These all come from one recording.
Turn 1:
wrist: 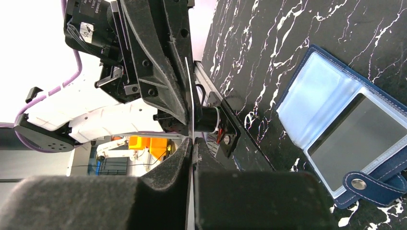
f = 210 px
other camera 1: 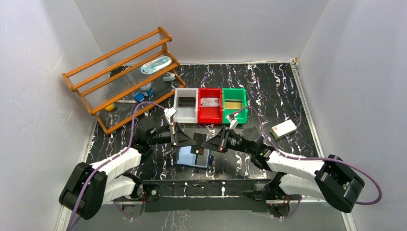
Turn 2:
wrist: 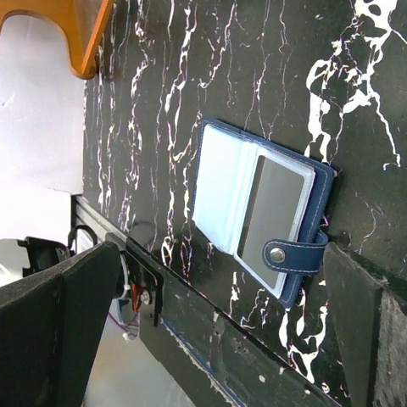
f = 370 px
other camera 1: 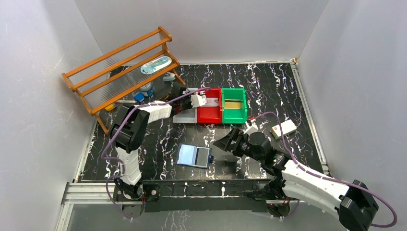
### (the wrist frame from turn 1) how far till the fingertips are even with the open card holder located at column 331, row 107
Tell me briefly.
0.063 meters from the fingertips.

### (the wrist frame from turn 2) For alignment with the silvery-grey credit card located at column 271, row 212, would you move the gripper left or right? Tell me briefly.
Confirmed: right.

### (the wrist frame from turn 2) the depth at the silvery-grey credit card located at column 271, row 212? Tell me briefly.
It's 0.264 meters away.

